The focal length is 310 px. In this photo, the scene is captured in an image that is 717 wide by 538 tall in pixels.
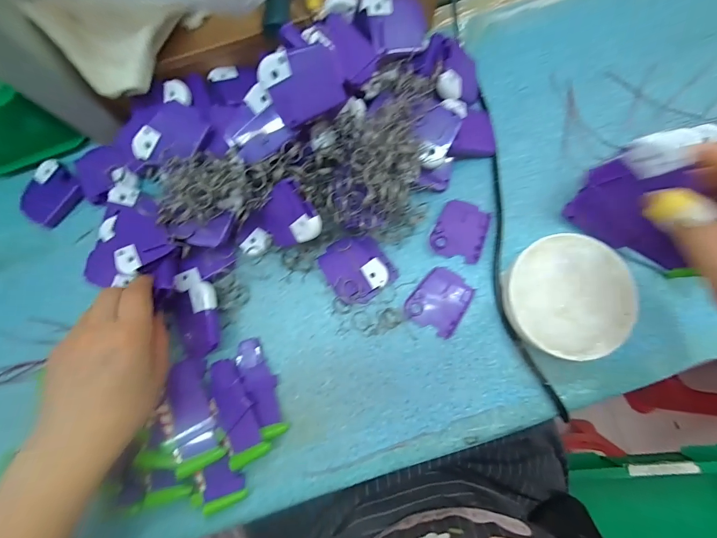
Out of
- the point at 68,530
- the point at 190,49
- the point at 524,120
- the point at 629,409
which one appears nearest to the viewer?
the point at 68,530

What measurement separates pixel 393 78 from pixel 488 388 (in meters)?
0.306

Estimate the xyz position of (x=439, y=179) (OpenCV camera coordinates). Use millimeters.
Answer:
(80, -89, 313)

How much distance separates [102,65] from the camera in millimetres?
265

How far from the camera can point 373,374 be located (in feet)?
0.967

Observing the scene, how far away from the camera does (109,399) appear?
21.8cm

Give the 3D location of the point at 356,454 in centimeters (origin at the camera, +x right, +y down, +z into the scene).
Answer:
(-0.2, 16.8, 28.5)

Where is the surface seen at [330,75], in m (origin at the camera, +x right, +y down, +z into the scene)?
(-0.022, -0.150, 0.244)

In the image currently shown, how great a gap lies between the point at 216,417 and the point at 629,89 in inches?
20.71

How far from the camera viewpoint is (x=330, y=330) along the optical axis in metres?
0.304

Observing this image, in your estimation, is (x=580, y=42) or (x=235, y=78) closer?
(x=235, y=78)

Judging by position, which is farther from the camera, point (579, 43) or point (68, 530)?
point (579, 43)

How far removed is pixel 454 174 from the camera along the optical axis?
320 mm

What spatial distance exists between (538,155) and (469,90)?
99 millimetres

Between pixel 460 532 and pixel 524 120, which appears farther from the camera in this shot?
pixel 524 120

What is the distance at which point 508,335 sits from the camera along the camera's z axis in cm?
29.2

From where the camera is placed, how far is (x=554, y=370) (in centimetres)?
28.0

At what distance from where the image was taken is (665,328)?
29.1 cm

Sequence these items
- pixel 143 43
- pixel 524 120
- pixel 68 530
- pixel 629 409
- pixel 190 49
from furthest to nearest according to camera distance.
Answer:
pixel 629 409, pixel 524 120, pixel 190 49, pixel 143 43, pixel 68 530

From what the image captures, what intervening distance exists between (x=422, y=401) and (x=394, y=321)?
0.252 ft

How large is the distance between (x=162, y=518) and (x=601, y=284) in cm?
43.7

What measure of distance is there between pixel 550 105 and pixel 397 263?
235 mm

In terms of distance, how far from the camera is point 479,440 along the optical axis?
11.14 inches
